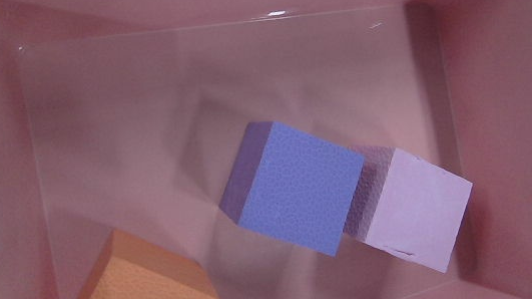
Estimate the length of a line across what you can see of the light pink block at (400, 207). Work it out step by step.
Actual size ≈ 6.1 cm
Edges: (386, 251), (417, 157)
Apparent size = √((417 - 386)² + (251 - 157)²) = 99 px
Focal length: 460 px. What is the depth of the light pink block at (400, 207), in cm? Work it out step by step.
Depth = focal length · actual size / apparent size = 460 · 6.1 / 99 = 28.3 cm
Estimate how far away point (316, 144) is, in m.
0.270
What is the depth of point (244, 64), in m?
0.322
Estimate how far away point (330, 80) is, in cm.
34.2
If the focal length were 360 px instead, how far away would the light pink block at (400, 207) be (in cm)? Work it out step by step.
Depth = focal length · actual size / apparent size = 360 · 6.1 / 99 = 22.2 cm
